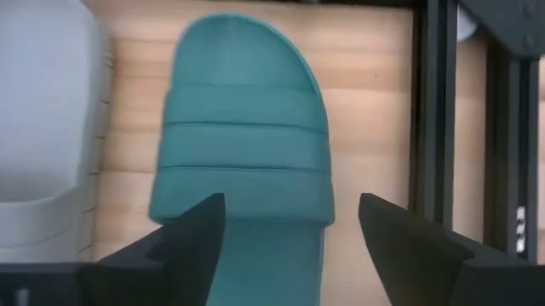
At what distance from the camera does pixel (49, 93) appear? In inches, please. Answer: 6.9 in
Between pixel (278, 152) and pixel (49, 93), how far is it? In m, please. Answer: 0.156 m
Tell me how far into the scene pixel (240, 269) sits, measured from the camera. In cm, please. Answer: 14.9 cm
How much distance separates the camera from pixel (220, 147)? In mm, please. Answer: 141 mm
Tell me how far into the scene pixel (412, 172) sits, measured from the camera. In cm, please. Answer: 19.5 cm
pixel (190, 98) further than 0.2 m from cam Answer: no
